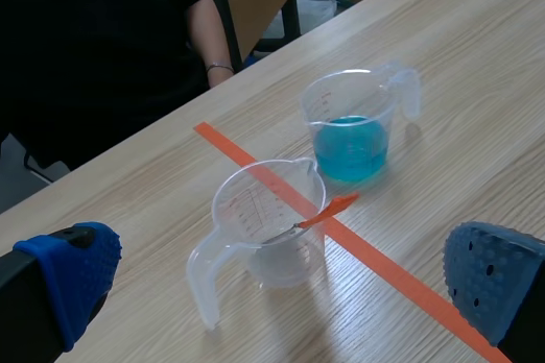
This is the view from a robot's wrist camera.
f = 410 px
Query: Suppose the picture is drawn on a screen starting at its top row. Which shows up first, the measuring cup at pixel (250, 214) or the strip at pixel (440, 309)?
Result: the measuring cup
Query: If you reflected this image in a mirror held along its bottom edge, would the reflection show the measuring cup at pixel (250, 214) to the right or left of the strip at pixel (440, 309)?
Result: left
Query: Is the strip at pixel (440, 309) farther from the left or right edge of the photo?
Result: left
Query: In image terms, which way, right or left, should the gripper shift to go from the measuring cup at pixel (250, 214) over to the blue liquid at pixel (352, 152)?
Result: right
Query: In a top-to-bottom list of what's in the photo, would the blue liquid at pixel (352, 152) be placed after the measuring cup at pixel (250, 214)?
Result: no
